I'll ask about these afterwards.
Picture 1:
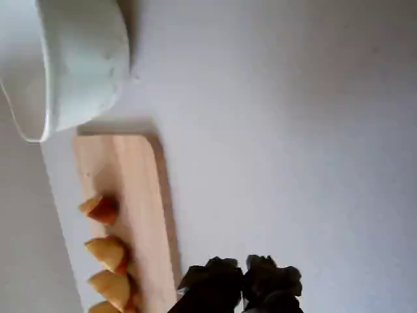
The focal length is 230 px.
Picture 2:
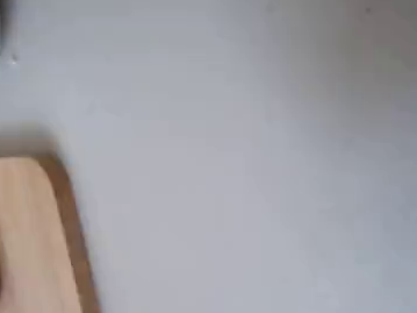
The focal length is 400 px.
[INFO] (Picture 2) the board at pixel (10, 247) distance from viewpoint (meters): 0.18
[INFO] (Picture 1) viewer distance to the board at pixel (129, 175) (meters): 0.18
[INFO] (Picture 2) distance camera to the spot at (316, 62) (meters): 0.10
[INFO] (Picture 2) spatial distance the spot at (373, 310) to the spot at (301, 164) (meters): 0.04
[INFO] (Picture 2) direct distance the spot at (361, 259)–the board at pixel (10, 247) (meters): 0.16
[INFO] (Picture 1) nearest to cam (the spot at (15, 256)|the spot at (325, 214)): spot at (325, 214)
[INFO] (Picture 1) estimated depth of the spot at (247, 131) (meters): 0.11
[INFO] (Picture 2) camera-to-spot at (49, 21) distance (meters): 0.15
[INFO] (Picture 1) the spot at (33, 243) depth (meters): 0.41
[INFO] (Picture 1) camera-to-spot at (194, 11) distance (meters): 0.11
